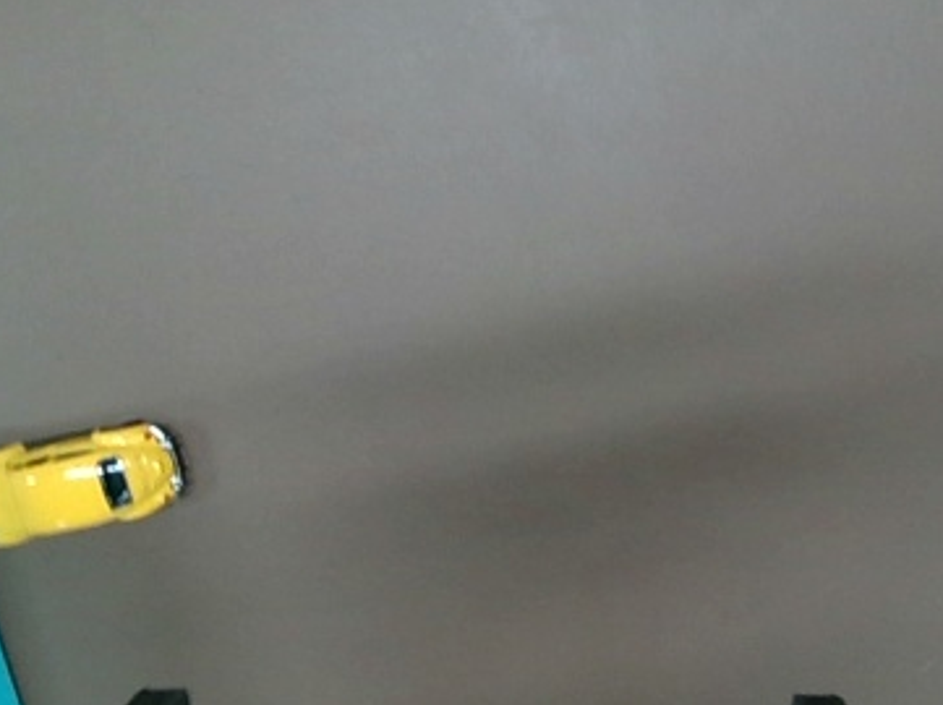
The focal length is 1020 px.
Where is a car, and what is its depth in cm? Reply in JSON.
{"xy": [71, 484], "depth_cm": 48.9}
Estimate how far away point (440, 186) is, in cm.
48.7
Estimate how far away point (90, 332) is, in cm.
50.4
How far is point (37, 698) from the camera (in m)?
0.540
